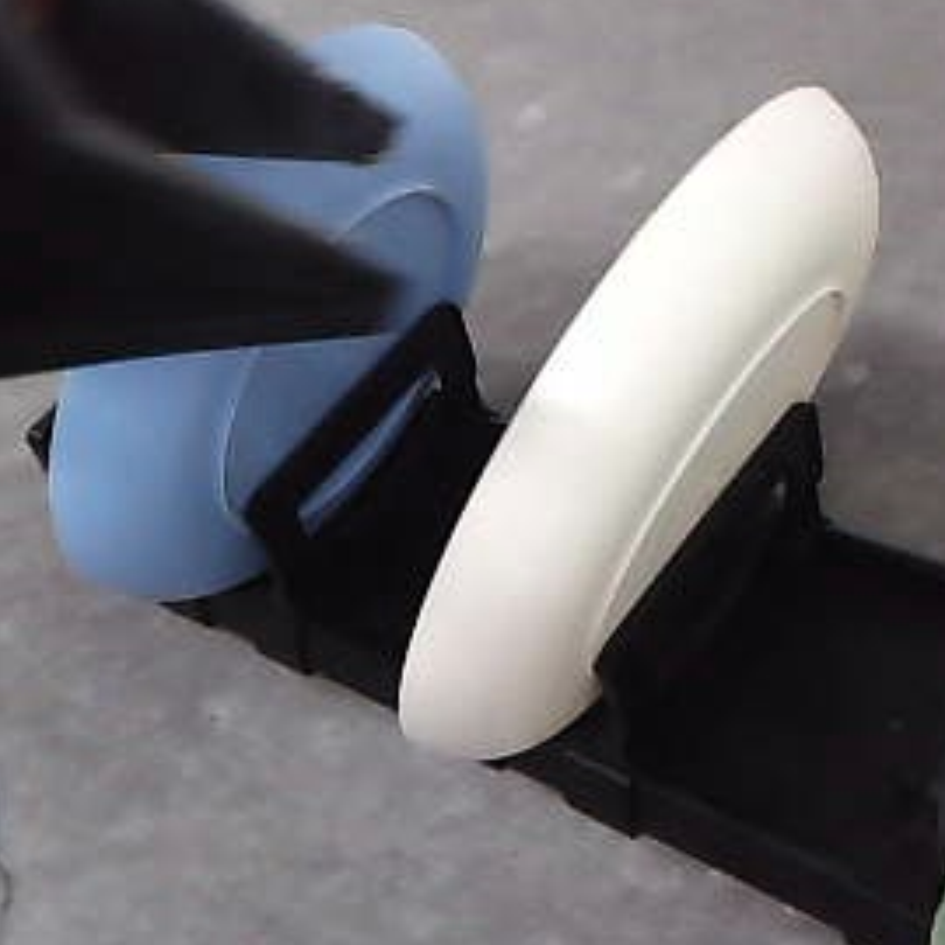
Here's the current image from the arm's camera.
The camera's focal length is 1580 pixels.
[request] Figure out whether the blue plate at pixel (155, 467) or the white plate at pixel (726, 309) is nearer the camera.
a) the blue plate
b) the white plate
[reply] b
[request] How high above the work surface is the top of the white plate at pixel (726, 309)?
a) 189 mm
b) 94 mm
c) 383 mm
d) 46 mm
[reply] a
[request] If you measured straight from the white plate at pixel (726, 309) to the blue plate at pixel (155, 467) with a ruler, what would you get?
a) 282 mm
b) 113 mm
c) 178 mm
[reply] c
